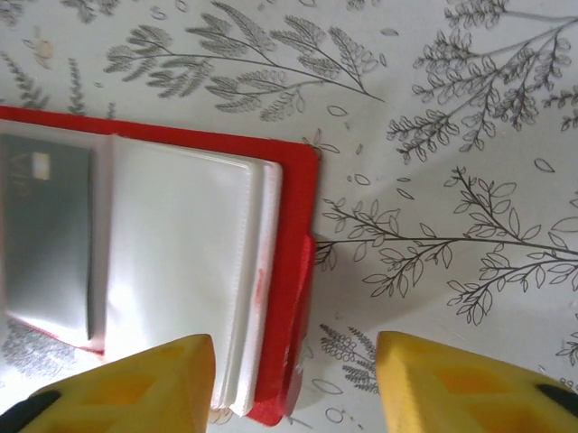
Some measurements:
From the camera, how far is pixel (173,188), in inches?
I'd estimate 5.2 in.

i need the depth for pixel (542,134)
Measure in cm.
That's 9.6 cm.

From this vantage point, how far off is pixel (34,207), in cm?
I'd say 15.3 cm.

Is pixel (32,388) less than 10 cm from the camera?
No.

